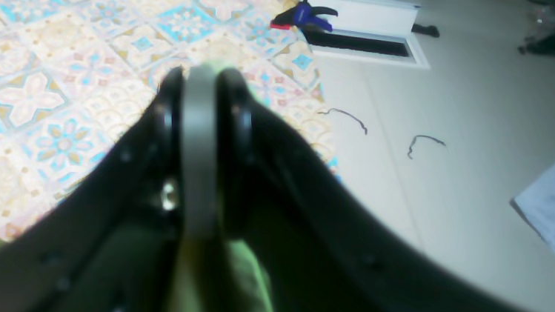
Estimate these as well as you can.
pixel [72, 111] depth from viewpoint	0.468 m.
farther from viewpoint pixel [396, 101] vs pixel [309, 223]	Pixel [396, 101].
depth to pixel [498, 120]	0.676 m.
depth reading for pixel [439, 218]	0.529 m.
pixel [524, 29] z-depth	0.876 m.
